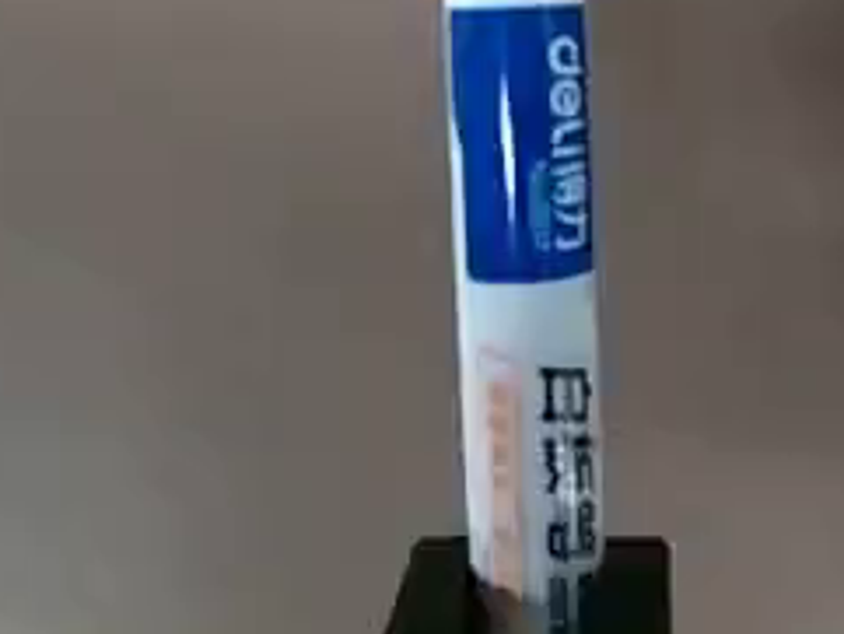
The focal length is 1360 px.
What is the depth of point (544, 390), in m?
0.137
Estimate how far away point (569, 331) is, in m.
0.138
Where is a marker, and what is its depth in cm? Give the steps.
Pixel: (523, 204)
Edge pixels: (461, 337), (594, 332)
Size in the image = √((594 - 461)² + (337 - 332)²) = 133 px
Physical size ≈ 1.4 cm
Depth = focal length · physical size / size in the image = 1360 · 1.4 / 133 = 14.3 cm
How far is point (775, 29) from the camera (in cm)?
17.7
